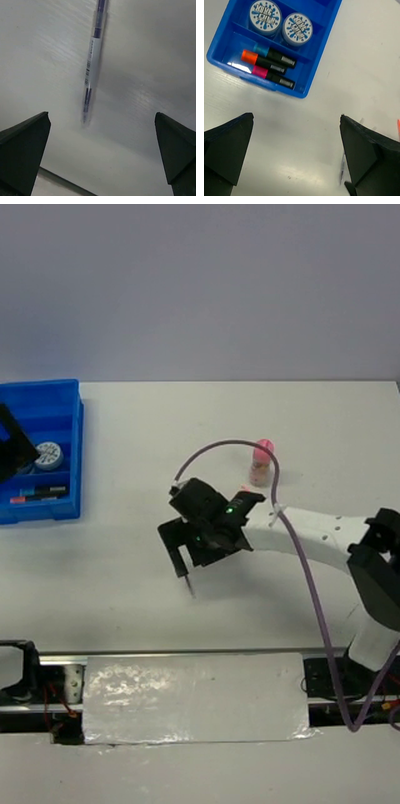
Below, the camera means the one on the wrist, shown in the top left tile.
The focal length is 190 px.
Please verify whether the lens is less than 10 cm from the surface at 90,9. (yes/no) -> No
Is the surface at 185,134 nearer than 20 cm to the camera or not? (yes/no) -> Yes
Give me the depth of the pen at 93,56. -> 17.2 cm
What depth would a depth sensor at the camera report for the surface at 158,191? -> 24.1 cm
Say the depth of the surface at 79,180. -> 26.3 cm
